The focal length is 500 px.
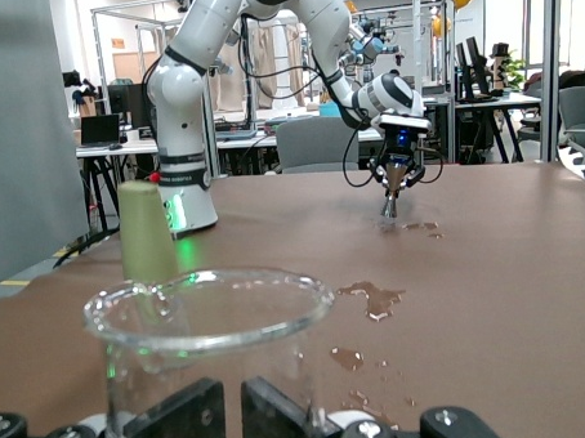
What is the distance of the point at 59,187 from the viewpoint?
1.959m

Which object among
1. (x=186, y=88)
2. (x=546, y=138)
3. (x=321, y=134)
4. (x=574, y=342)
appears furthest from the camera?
(x=321, y=134)

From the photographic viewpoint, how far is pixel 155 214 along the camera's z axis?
0.614m

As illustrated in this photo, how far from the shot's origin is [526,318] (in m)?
0.706

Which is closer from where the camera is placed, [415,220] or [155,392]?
[155,392]

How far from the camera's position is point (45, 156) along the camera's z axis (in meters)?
1.868

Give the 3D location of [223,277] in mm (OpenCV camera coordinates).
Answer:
(-19, 16, 139)

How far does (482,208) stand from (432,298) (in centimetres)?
52.3

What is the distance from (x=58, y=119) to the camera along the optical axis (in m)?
1.951

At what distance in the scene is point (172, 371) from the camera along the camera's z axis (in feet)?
0.312

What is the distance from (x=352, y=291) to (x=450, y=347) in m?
0.210

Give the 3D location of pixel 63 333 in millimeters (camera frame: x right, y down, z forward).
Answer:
(-352, 175, 754)

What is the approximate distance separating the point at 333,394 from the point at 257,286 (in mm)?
476

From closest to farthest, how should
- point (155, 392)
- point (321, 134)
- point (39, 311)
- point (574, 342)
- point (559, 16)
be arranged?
point (155, 392)
point (574, 342)
point (39, 311)
point (559, 16)
point (321, 134)

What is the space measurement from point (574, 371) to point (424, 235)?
0.508 meters

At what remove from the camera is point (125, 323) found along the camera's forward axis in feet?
0.382

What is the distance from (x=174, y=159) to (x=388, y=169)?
0.507 m

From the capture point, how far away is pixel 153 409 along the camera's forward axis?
94 mm

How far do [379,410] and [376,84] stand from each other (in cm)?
86.4

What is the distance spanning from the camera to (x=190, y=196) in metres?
1.193

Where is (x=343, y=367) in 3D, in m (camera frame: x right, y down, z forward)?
(0.062, 0.182, 0.622)

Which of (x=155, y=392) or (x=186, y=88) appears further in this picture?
(x=186, y=88)

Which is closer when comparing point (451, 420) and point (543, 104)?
point (451, 420)
